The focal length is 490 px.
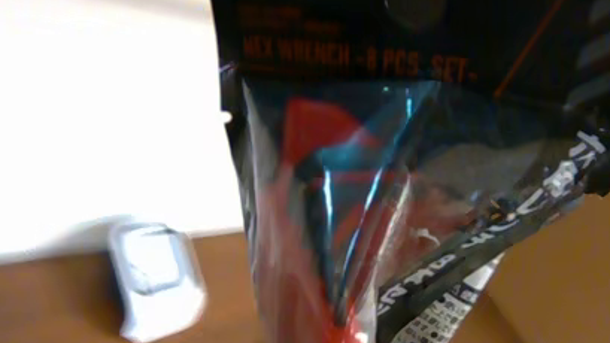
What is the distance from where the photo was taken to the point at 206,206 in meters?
0.71

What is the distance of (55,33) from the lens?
0.39m

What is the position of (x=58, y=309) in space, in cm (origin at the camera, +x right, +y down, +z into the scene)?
(-28.8, 16.2, 56.4)

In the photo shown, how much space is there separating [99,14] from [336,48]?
356mm

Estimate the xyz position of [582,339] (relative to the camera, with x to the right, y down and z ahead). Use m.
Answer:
(0.594, 0.358, 0.984)

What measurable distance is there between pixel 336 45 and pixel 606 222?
3.460 ft

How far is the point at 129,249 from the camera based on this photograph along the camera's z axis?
1.879 ft

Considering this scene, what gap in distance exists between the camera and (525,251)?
107.8 cm

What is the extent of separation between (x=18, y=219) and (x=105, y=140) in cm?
13.9

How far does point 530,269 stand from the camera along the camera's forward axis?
1071 millimetres

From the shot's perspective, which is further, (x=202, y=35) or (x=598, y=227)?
(x=598, y=227)

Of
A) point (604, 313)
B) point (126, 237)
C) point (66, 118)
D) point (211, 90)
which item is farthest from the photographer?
point (604, 313)

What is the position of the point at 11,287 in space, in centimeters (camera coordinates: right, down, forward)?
(-33.5, 13.2, 55.2)

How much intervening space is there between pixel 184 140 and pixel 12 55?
0.693 ft

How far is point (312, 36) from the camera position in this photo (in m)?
0.10

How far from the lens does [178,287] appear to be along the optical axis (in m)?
0.59

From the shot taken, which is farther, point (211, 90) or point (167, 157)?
point (167, 157)

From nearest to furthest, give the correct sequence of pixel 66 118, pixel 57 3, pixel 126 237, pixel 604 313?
pixel 57 3 → pixel 66 118 → pixel 126 237 → pixel 604 313

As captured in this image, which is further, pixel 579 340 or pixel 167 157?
pixel 579 340

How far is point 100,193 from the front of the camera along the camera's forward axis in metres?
0.57

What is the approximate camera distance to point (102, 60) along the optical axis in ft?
1.41

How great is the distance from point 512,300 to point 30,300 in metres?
0.98
